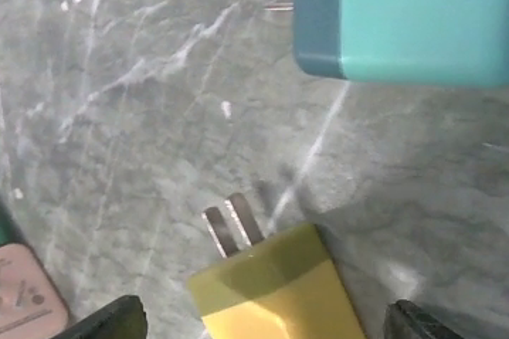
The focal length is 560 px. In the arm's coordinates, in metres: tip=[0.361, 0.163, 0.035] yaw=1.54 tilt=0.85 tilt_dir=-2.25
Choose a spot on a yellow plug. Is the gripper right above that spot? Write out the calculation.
Yellow plug: pixel (278, 315)
Where the gripper would land: (275, 302)
Error right in the picture ≈ 0.002 m
Error up in the picture ≈ -0.002 m
Picture right, in the arm's axes = (cos(yaw), sin(yaw)) = (cos(1.54), sin(1.54)) = (0.031, 1.000)
Picture up, in the arm's axes = (-sin(yaw), cos(yaw)) = (-1.000, 0.031)
Move = error right * picture right + error up * picture up = 0.002 * (0.031, 1.000) + (-0.002) * (-1.000, 0.031) = (0.002, 0.002) m
New position = tip + move = (0.361, 0.163) + (0.002, 0.002) = (0.363, 0.165) m
Length of the move = sqrt(0.002^2 + 0.002^2) = 0.003 m
Lined up (within 0.02 m)? 0.003 < 0.02, so yes
